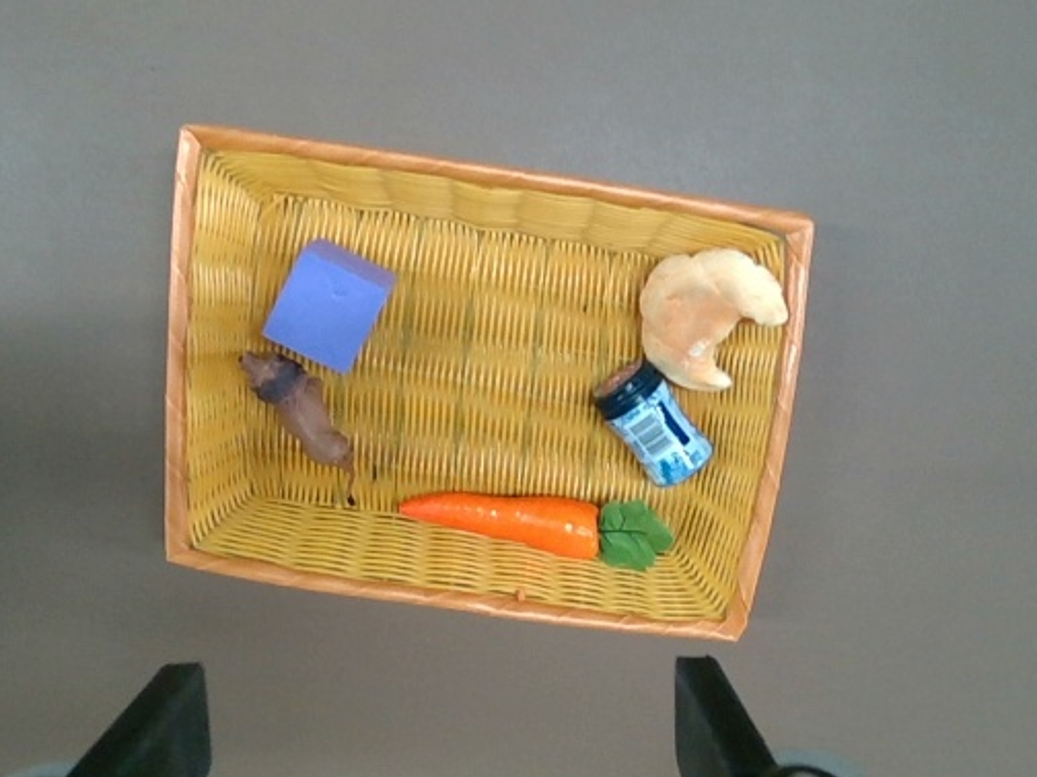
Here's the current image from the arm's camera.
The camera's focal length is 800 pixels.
Question: Suppose the orange toy carrot gets towed away from the purple cube located at (334, 294). Which side of the orange toy carrot is at the back, right or left?
Answer: Left.

Question: Suppose a tracker confused the two and placed the orange toy carrot at the purple cube located at (334, 294)'s location. In the image, is its error toward the right or left?
Answer: Left.

Question: Scanned at equal distance, which of the yellow basket located at (521, 270) or the purple cube located at (334, 294) would fill fewer pixels of a time-of-flight sensor's image?
Answer: The purple cube.

Question: After setting the jaws for the yellow basket located at (521, 270) and then reaching for the purple cube located at (334, 294), is the jaw gap too narrow or too wide?
Answer: Too wide.

Question: If you rotated this photo by 180 degrees, would the orange toy carrot be the higher of the two, compared with the purple cube located at (334, 294)?
Answer: Yes.

